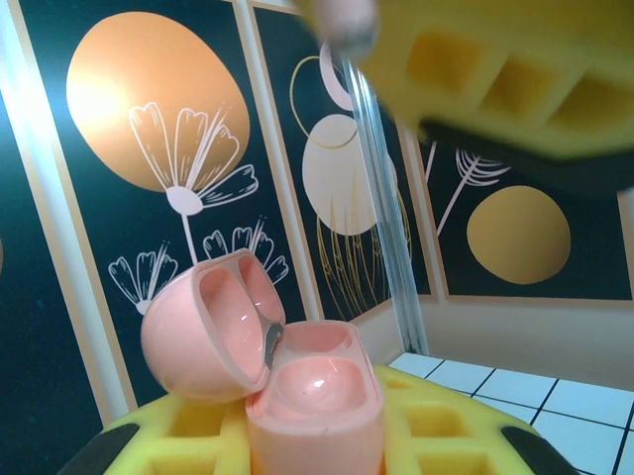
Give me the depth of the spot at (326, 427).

5.3 cm

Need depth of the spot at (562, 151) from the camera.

6.6 cm

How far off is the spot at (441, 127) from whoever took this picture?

7.0 cm

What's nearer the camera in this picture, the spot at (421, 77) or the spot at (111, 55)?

the spot at (421, 77)

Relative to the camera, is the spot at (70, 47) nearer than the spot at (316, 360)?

no

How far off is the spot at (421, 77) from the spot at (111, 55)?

58.4 cm

